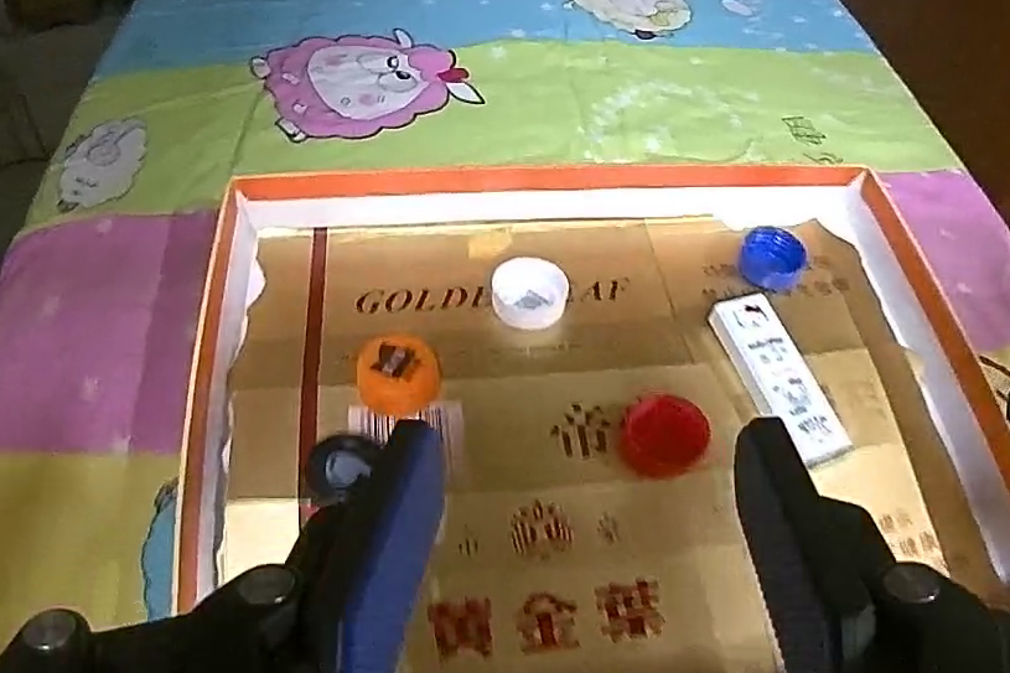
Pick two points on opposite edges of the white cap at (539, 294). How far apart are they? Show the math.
Physical span ≈ 3.2 cm
Endpoints: (490, 294), (569, 294)
Apparent span = 569 - 490 = 79 px
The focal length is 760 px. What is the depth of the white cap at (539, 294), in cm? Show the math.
Depth = focal length × physical span / apparent span = 760 × 3.2 / 79 = 30.8 cm
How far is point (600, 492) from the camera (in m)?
0.255
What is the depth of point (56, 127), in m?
1.239
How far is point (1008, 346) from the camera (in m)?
0.341
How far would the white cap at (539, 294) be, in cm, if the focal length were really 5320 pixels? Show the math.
Depth = focal length × physical span / apparent span = 5320 × 3.2 / 79 = 215.5 cm
